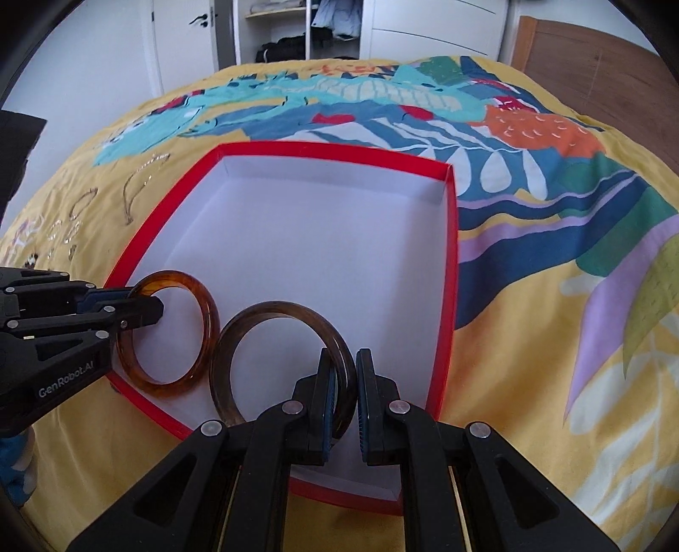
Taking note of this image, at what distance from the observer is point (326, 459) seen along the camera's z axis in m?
0.064

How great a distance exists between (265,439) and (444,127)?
41.4 cm

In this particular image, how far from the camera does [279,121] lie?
30.6 cm

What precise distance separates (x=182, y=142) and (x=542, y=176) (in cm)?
50.0

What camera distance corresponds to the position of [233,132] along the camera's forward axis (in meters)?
0.279

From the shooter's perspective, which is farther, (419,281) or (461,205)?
(461,205)

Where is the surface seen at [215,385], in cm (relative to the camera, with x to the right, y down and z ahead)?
(-6.5, 4.7, 11.3)

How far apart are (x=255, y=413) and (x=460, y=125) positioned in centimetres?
45.1

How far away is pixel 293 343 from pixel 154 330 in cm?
9.7

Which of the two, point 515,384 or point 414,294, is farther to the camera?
point 414,294

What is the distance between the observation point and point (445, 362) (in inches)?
3.91

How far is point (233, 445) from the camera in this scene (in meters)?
0.062

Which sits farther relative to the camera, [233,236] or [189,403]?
[233,236]

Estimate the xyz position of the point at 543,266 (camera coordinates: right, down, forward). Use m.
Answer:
(0.144, -0.017, 0.151)

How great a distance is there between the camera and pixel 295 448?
64 mm

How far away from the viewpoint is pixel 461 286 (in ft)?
0.512

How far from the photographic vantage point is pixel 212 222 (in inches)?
7.53
